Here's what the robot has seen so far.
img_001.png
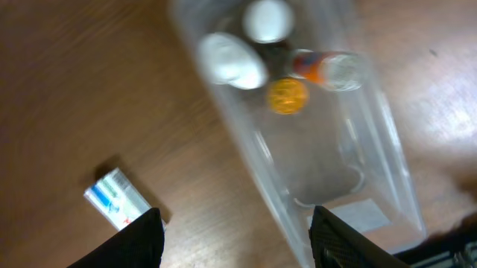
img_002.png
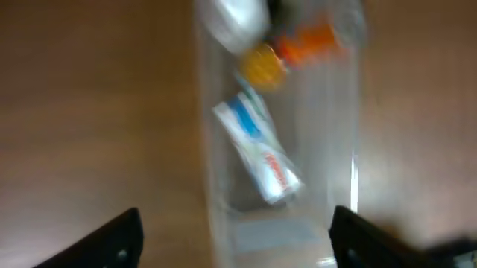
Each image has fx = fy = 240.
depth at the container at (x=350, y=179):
34 cm
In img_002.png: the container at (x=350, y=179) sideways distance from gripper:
Right: 16 cm
